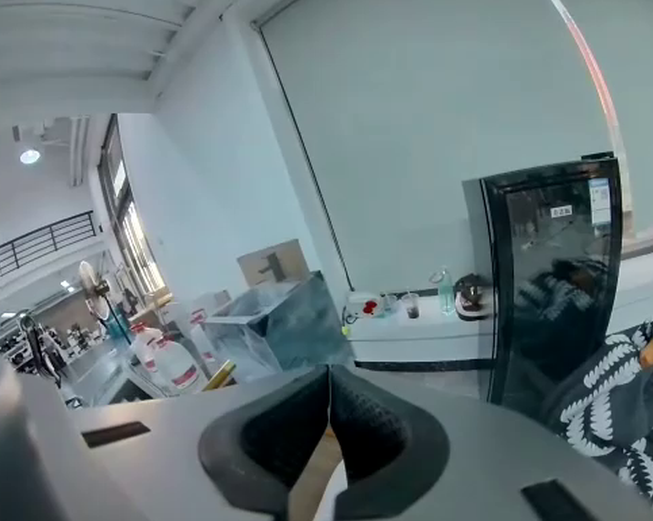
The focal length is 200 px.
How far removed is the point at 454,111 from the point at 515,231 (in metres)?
0.795

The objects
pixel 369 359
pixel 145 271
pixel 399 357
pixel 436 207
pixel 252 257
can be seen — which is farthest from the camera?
pixel 145 271

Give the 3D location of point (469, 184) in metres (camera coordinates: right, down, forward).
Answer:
(0.463, -0.252, 0.558)

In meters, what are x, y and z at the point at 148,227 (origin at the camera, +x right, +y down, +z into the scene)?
(-2.264, -0.434, 2.101)

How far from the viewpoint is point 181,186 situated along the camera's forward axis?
1.517 meters

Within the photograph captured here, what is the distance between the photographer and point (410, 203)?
1.039 metres

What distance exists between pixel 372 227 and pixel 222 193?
1.057 metres

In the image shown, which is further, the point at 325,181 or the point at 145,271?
the point at 145,271

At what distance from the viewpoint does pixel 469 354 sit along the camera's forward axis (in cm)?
94.0

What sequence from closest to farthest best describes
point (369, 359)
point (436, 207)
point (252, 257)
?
1. point (436, 207)
2. point (369, 359)
3. point (252, 257)

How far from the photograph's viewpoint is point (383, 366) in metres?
1.235

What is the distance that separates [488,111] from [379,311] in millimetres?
1236

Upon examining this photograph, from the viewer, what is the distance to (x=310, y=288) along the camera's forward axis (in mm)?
1026

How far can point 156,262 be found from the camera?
230.7cm

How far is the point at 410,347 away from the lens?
110.3 cm

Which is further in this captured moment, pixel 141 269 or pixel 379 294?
pixel 141 269

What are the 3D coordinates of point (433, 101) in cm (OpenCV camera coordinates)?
(52.7, -79.9, 79.9)

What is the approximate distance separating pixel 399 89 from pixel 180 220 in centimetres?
199.8

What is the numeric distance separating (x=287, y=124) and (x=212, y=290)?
1.561m

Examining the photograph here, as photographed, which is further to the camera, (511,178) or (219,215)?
(219,215)

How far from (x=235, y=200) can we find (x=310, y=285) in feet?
2.600

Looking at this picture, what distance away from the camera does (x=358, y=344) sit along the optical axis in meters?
1.260

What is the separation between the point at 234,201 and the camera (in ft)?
4.247
